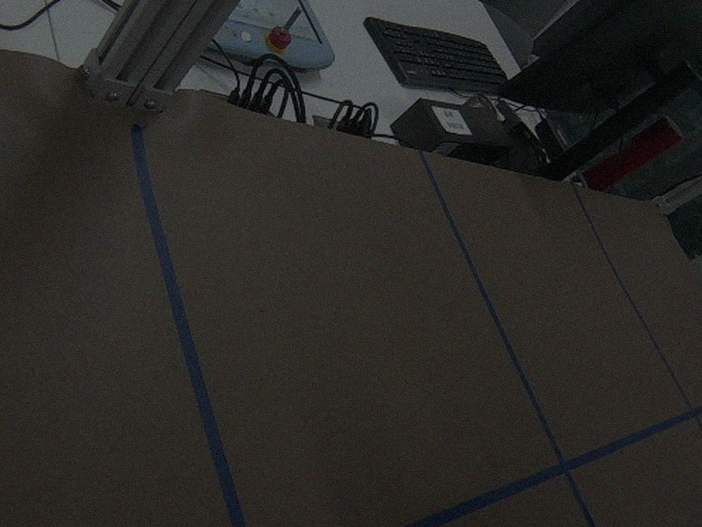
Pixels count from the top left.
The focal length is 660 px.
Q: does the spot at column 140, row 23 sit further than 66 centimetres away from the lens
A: no
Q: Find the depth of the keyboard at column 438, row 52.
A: 127.3 centimetres
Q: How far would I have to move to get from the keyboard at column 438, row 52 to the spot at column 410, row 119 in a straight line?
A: 33.9 centimetres
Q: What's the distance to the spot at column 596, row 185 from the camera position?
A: 139.8 centimetres
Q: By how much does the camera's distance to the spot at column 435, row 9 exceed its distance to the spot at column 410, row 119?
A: 43.4 centimetres
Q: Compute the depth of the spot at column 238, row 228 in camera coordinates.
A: 54.1 centimetres
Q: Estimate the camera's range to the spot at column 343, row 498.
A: 47.6 centimetres
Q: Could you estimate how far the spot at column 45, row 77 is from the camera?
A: 48.2 centimetres
